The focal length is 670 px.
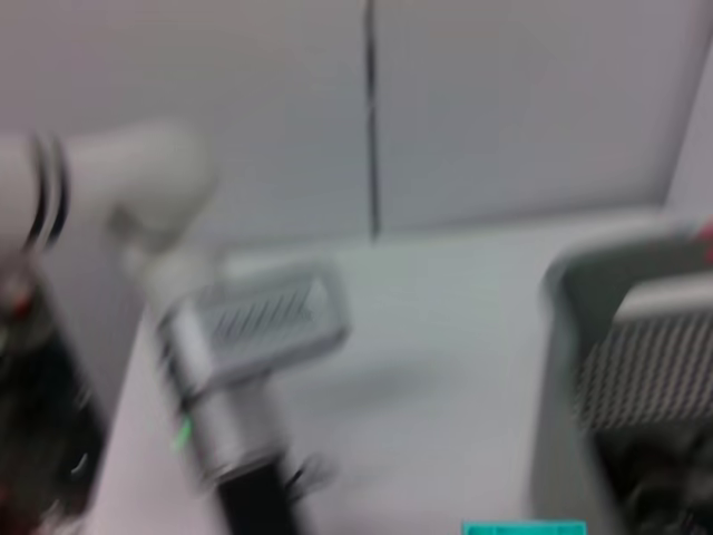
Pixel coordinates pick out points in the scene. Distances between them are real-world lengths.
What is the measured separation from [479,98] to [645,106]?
0.592 feet

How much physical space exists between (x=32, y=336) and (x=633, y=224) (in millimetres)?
1563

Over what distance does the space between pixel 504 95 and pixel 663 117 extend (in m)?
0.181

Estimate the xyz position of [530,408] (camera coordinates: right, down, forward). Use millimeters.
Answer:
(143, 118, 580)

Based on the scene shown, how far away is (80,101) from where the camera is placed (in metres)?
0.628

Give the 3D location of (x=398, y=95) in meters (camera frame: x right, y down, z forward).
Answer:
(0.034, -0.172, 0.662)

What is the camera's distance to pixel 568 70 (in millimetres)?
671

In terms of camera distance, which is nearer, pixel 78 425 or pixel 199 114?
pixel 199 114

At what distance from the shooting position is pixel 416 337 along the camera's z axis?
2.149 feet

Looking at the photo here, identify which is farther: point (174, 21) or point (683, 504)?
point (174, 21)

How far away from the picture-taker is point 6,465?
1.439 meters

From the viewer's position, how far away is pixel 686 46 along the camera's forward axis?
2.201 feet

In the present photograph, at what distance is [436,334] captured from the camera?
65.6cm

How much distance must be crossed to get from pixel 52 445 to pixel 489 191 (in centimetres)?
117.6

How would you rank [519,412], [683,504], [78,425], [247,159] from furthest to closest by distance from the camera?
[78,425] > [247,159] > [519,412] > [683,504]

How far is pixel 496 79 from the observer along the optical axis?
2.187 ft

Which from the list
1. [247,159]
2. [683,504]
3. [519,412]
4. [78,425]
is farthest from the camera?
[78,425]

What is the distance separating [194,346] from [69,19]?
0.376 metres

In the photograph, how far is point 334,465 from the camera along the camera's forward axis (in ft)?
1.794

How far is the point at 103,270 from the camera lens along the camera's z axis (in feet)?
2.478

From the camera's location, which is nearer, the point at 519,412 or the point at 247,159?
the point at 519,412

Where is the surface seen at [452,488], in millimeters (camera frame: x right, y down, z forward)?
(69, 168, 524)

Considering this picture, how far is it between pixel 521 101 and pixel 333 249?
0.841 feet
